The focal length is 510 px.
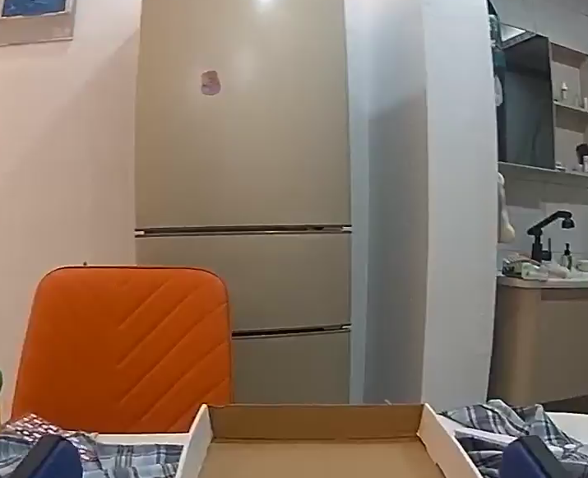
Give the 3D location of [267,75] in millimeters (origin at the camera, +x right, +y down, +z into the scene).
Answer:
(-64, -404, 1200)

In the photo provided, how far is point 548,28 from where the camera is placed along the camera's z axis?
2.003 m

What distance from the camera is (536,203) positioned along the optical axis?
1.976 metres

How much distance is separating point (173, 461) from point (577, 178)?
7.103 ft

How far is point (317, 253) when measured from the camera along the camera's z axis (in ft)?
4.052

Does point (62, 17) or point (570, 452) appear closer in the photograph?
point (570, 452)

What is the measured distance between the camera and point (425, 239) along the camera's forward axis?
1413 mm

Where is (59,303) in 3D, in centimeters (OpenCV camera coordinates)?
(-38.0, 9.7, 75.4)

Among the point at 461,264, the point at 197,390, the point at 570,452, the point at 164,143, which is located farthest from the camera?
the point at 461,264

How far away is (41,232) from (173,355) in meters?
1.101

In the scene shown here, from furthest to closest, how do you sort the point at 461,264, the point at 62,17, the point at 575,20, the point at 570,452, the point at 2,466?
the point at 575,20 > the point at 62,17 > the point at 461,264 > the point at 570,452 > the point at 2,466

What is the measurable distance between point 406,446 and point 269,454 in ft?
0.480

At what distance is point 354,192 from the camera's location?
72.08 inches

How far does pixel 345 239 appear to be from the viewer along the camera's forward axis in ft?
4.107

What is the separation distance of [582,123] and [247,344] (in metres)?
1.832

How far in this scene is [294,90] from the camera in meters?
1.216

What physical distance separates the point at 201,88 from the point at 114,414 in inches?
30.63

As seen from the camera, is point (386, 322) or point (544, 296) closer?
point (544, 296)

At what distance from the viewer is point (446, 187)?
4.584 feet

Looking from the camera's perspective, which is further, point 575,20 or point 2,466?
point 575,20

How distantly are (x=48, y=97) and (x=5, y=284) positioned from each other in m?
0.659

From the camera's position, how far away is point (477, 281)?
1423 millimetres

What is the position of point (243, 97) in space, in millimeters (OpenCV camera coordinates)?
(-120, -343, 1187)
